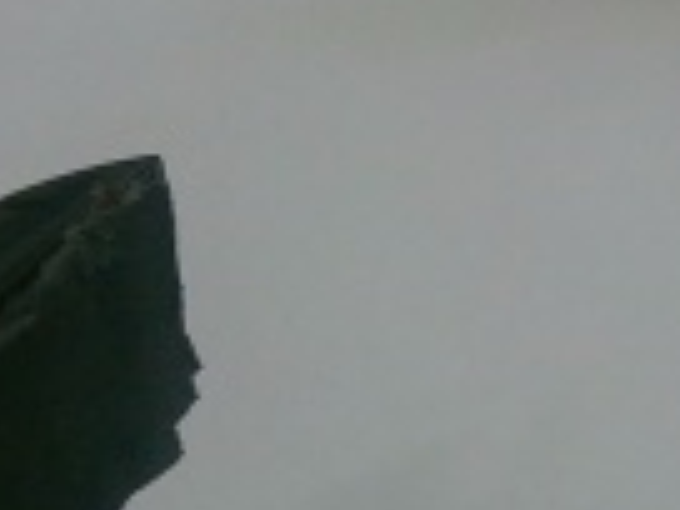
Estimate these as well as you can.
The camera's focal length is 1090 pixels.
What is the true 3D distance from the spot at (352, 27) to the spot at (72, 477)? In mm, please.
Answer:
218 mm.
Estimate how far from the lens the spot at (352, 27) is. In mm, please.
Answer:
286 mm.
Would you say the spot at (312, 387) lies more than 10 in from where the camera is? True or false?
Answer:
False.
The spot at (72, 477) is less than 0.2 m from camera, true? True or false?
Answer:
True.
